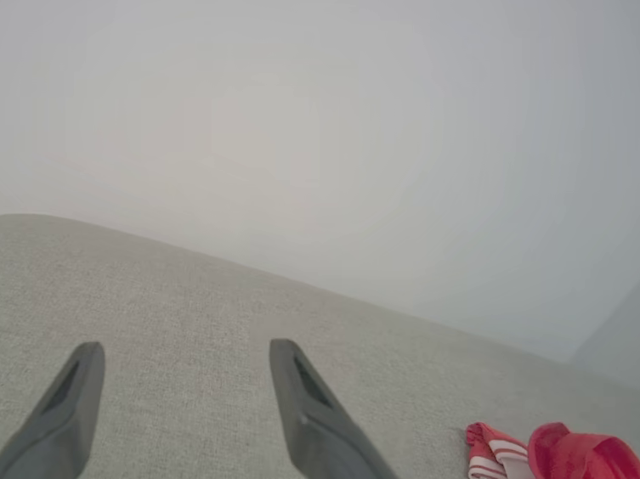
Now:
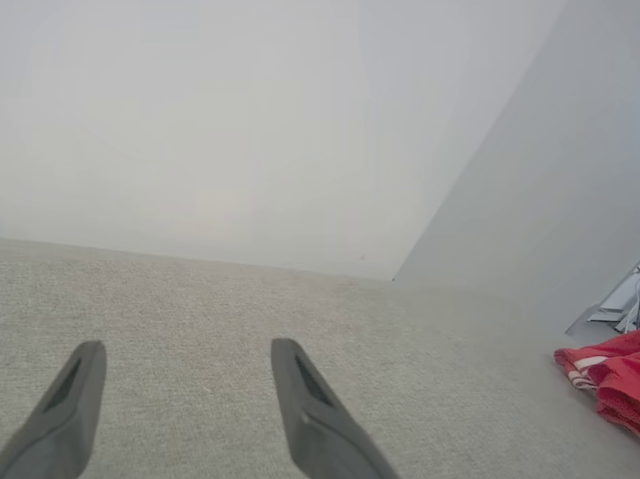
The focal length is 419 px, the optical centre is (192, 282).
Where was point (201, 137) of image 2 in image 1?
[392, 214]
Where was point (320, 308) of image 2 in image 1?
[476, 346]
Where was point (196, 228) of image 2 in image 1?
[374, 283]
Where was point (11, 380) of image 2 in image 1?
[280, 326]
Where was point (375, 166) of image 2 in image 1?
[547, 257]
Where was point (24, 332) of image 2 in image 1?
[281, 307]
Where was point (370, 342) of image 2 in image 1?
[513, 375]
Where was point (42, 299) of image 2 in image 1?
[287, 295]
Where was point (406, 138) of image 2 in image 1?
[581, 236]
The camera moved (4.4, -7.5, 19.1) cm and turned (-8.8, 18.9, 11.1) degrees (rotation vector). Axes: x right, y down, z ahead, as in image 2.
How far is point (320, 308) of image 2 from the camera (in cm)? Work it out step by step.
In image 1: (476, 346)
Lens distortion: small
Corrected for the turn = (476, 346) rotated by (8.8, -18.9, -11.1) degrees = (306, 241)
Shift in y = 241 - 308 = -67 px
Pixels from centre = 241 - 282 = -41 px
Depth = (focal length * move down - pixels from centre * move ahead) / shift = (419 * (-7.5) - (-41) * 19.1) / (-67) = (-3142.5 - (-783.1)) / (-67) = -2359.4 / (-67) = 35.2 cm
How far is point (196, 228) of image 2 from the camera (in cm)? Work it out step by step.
In image 1: (374, 283)
Lens distortion: small
Corrected for the turn = (374, 283) rotated by (8.8, -18.9, -11.1) degrees = (219, 200)
Shift in y = 200 - 228 = -28 px
Pixels from centre = 200 - 282 = -82 px
Depth = (focal length * move down - pixels from centre * move ahead) / shift = (419 * (-7.5) - (-82) * 19.1) / (-28) = (-3142.5 - (-1566.2)) / (-28) = -1576.3 / (-28) = 56.3 cm
